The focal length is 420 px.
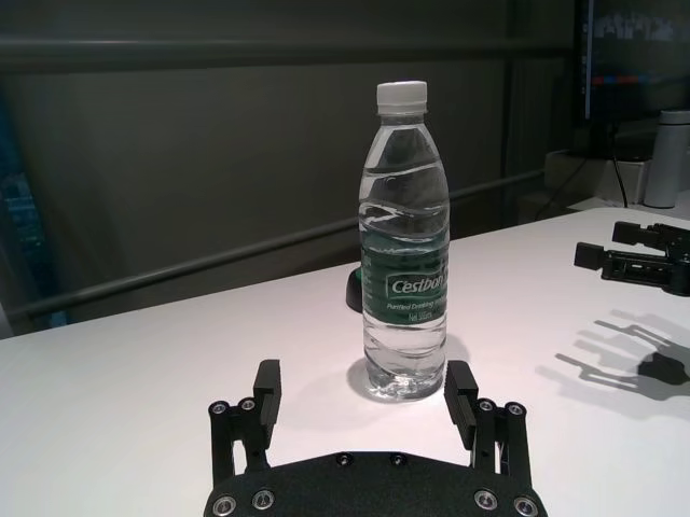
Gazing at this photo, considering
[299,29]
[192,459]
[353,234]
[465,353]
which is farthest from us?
[353,234]

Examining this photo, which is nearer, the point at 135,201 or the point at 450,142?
the point at 135,201

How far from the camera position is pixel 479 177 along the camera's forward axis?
138.6 centimetres

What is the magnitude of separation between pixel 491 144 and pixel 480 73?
0.226 meters

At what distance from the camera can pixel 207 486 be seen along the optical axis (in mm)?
262

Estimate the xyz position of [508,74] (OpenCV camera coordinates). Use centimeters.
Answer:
(52.8, -58.0, 132.7)

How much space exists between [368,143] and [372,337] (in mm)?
881

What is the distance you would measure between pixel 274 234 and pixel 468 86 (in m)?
0.736

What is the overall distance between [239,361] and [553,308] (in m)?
0.325

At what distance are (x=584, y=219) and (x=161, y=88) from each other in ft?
2.715

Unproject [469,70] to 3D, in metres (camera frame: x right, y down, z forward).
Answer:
(0.378, -0.553, 1.238)

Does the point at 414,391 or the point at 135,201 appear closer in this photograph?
the point at 414,391

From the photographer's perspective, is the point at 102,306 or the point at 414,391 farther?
the point at 102,306

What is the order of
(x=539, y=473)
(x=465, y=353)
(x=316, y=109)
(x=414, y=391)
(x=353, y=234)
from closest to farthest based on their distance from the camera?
(x=539, y=473)
(x=414, y=391)
(x=465, y=353)
(x=316, y=109)
(x=353, y=234)

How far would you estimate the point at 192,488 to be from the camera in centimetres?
26.2

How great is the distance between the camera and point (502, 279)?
20.41 inches

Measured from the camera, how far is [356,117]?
3.550ft

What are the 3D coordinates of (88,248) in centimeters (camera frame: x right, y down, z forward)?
(-50.5, -1.9, 83.8)

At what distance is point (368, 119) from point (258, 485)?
1.090 meters

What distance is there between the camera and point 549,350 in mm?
374

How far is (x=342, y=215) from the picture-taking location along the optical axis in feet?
3.749

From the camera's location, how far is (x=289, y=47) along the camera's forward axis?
0.716 meters

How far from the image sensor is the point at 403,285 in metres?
0.290
